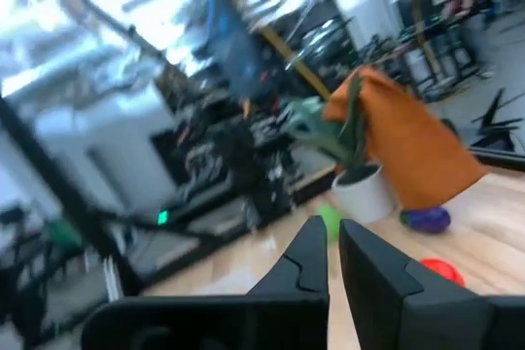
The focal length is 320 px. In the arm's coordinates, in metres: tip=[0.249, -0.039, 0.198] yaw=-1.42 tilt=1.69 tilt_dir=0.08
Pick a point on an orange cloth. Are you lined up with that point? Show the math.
Orange cloth: at (432, 169)
Going straight down, the gripper lands: below the image
Error right in the image ~ 0.140 m
Error up in the image ~ 0.339 m
Image right, in the arm's axes = (cos(yaw), sin(yaw)) = (cos(-1.42), sin(-1.42)) = (0.150, -0.989)
Image up, in the arm's axes = (-sin(yaw), cos(yaw)) = (0.989, 0.150)
Move = error right * image right + error up * image up = 0.140 * (0.150, -0.989) + 0.339 * (0.989, 0.150) = (0.356, -0.088) m
New position = tip + move = (0.249, -0.039) + (0.356, -0.088) = (0.605, -0.127) m
Distance to move = sqrt(0.356**2 + (-0.088)**2) = 0.367 m
Lined up (within 0.02 m)? 0.367 >= 0.02, so no
